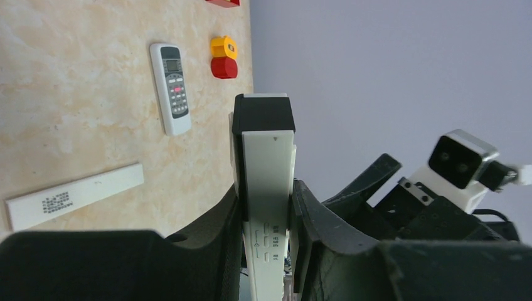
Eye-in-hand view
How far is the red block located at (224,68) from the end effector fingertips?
The red block located at (224,68) lies roughly 43.8 centimeters from the fingertips.
